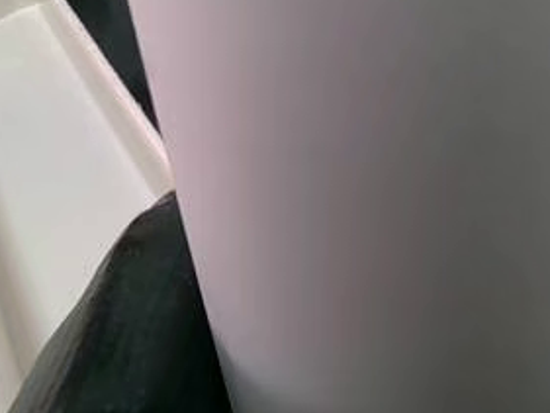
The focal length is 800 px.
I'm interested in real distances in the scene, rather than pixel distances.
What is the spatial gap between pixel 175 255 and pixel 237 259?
0.047ft

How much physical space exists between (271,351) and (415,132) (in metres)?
0.021

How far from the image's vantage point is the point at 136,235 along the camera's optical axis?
7.5cm

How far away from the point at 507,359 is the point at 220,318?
0.071ft

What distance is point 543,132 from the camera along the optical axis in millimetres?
49

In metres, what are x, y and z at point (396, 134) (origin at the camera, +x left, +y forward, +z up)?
(-0.008, 0.049, 0.005)

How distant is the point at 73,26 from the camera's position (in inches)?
10.71

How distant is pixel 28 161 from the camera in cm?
24.9

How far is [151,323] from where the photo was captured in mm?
64

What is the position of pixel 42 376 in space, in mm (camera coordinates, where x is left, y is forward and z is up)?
(18, 65, -13)

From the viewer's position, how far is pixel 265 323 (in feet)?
0.191

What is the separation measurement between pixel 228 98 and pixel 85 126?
21.8cm

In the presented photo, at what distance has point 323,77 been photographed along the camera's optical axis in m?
0.049

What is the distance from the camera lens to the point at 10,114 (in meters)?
0.273

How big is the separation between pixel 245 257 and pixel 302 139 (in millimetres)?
10

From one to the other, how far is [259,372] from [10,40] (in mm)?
281

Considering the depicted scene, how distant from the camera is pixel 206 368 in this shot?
2.56 inches

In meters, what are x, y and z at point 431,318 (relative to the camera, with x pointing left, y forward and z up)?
(-0.011, 0.054, -0.007)
